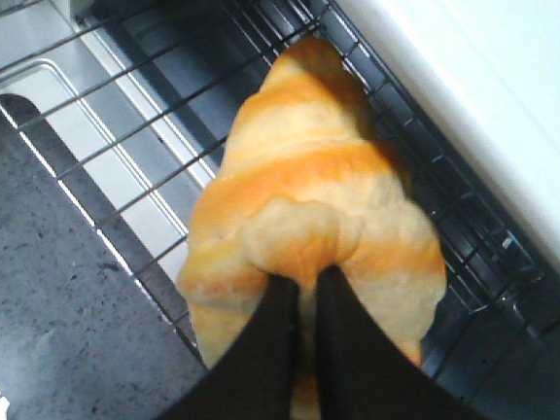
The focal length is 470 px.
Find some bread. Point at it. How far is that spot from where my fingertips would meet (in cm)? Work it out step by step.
Where the fingertips would meet: pixel (311, 305), depth ≈ 11.7 cm
Bread: pixel (308, 195), depth ≈ 11.9 cm
Forward = object depth - fingertip depth = 11.9 - 11.7 = 0.2 cm
Right of the fingertips ≈ -0.1 cm
Down from the fingertips ≈ -2.7 cm
Straight-line distance = √(forward² + right² + down²) = √(0.2² + (-0.1)² + (-2.7)²) = 2.7 cm
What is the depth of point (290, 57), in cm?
14.8
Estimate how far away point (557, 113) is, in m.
0.105
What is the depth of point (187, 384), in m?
0.243
